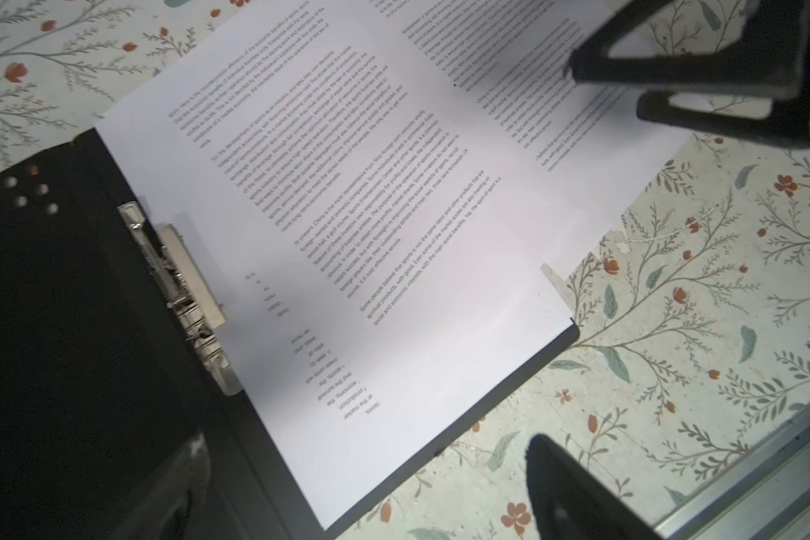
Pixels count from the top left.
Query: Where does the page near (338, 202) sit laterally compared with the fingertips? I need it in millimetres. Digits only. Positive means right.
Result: -17
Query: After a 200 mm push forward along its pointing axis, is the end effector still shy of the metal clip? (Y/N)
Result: N
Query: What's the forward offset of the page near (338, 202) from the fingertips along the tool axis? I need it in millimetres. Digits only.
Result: 175
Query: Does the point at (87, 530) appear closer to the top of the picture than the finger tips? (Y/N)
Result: N
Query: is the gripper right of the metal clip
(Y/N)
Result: Y
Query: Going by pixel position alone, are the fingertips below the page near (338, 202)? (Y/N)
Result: Y
